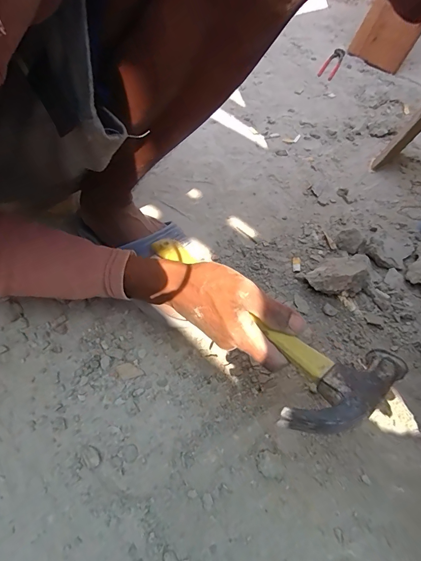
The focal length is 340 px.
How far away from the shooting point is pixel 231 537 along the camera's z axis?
0.315 meters

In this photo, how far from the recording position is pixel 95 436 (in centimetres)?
35.2

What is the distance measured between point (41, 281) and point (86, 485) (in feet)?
0.651

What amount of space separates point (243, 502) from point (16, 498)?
0.691 ft

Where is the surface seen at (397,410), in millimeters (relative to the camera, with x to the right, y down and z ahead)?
(218, 151, 399)

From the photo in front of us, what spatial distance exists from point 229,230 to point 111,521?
40.6cm

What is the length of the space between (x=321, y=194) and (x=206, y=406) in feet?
1.456

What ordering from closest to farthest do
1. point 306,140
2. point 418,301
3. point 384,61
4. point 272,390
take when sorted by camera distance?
point 272,390 → point 418,301 → point 306,140 → point 384,61

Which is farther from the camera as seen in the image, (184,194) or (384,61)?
(384,61)

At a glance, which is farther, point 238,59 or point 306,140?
point 306,140

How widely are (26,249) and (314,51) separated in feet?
3.715

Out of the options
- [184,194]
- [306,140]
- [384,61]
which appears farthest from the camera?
[384,61]

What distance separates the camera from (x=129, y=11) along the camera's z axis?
7.83 inches

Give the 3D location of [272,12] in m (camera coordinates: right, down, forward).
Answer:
(0.035, -0.153, 0.185)

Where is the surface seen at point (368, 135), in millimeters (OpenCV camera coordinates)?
(365, -336, 766)

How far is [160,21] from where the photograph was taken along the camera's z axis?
198 millimetres

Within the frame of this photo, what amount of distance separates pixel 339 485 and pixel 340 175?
549mm

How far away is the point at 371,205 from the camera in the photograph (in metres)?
0.626

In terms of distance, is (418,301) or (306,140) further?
(306,140)

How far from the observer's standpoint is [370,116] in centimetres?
82.6

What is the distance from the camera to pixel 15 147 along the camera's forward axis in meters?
0.299

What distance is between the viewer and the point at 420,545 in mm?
327

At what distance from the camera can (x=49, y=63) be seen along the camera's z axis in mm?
226
